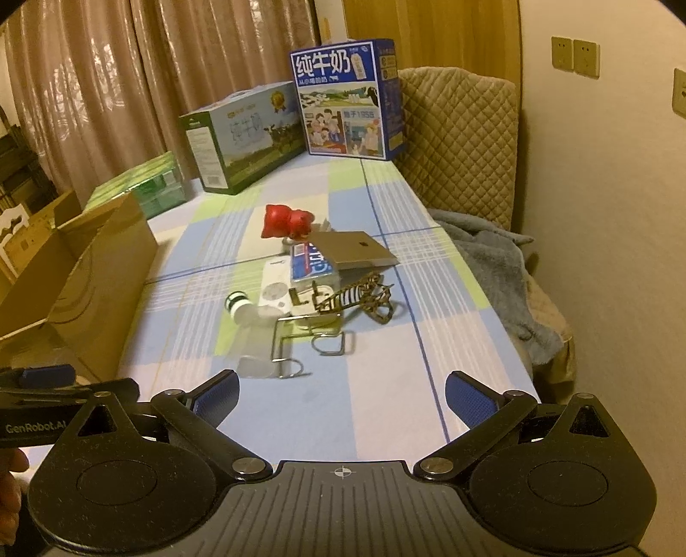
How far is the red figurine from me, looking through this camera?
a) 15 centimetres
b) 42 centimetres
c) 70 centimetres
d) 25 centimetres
b) 42 centimetres
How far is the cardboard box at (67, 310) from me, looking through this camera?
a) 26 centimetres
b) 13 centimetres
a) 26 centimetres
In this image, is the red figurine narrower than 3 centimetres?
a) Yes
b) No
b) No
